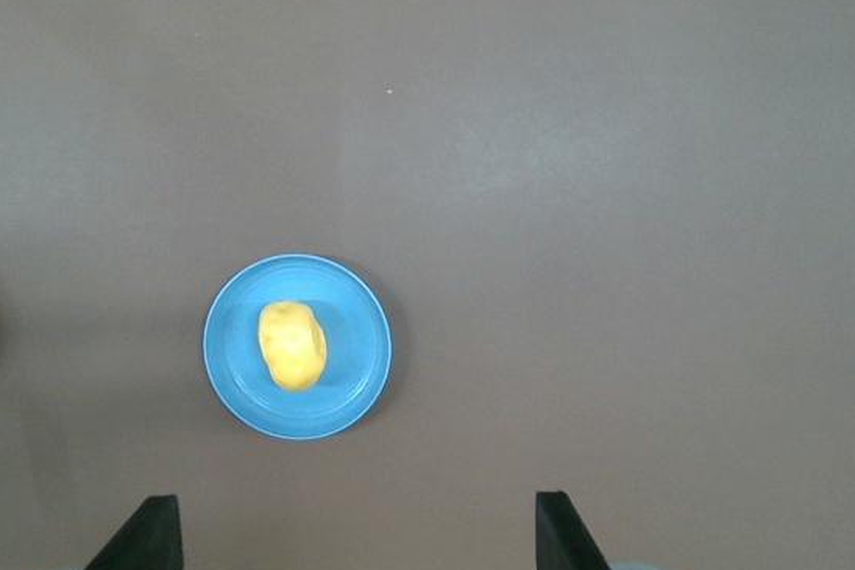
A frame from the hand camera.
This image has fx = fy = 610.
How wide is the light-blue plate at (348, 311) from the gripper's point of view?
19.9 cm
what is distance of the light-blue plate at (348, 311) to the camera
63.9 cm
